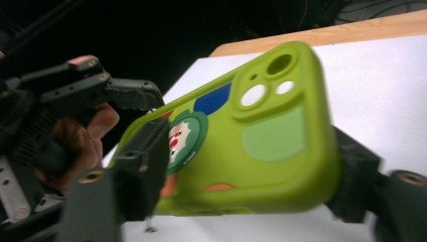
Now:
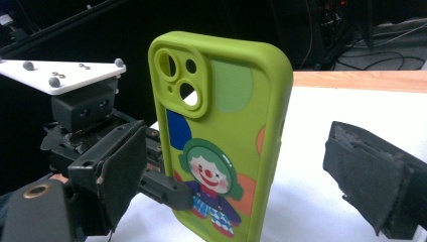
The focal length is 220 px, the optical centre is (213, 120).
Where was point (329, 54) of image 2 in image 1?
[327, 12]
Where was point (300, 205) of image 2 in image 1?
hidden
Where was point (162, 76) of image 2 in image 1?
moved
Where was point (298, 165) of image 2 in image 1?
hidden
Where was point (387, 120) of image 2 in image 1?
[389, 69]
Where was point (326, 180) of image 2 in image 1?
hidden
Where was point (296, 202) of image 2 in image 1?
hidden
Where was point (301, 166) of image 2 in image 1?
hidden
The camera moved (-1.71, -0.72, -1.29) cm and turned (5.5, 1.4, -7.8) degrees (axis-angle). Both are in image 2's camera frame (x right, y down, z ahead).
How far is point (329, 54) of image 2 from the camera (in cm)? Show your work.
Same point in image 1: (327, 12)
Lens distortion: small
With the camera's turn undone = (327, 12) rotated by (-5.5, -1.4, 7.8) degrees = (328, 53)
Shift in x = 328 − 329 = -1 px, too small to triangulate
Estimated depth ≈ 162.0 cm
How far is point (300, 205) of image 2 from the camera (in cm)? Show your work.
Same point in image 1: hidden, so can't triangulate
Estimated depth ≈ 26.0 cm
